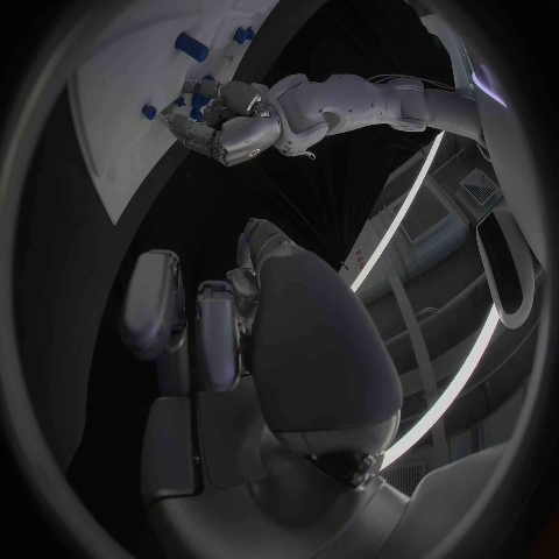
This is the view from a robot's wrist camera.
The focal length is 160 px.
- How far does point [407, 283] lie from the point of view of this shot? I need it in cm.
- 204 cm
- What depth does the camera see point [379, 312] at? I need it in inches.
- 92 in
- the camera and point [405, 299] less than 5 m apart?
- Yes
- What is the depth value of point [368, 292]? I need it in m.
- 2.40 m
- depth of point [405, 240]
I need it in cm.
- 201 cm
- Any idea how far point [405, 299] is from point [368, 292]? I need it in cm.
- 67 cm
